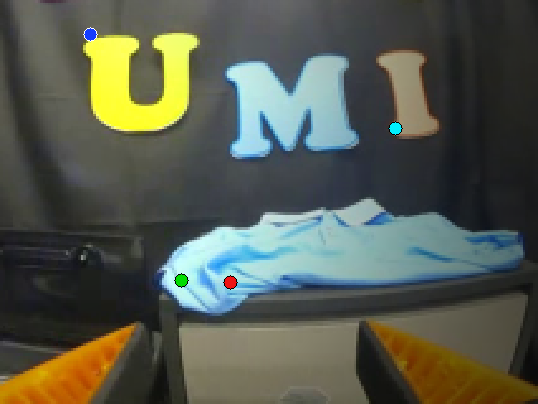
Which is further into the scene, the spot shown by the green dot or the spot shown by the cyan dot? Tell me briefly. The spot shown by the cyan dot.
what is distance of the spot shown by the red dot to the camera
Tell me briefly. 0.395 m or so.
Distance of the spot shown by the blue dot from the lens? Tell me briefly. I'd say 1.050 m.
